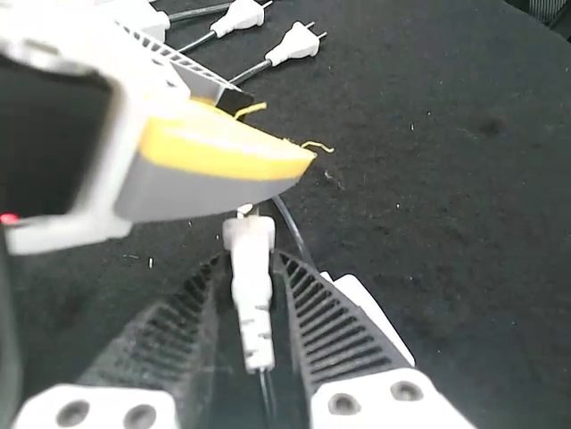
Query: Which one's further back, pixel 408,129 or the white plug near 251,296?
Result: pixel 408,129
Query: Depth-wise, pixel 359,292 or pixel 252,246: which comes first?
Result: pixel 252,246
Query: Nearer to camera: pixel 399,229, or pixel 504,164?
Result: pixel 399,229
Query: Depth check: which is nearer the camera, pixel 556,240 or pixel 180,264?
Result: pixel 180,264
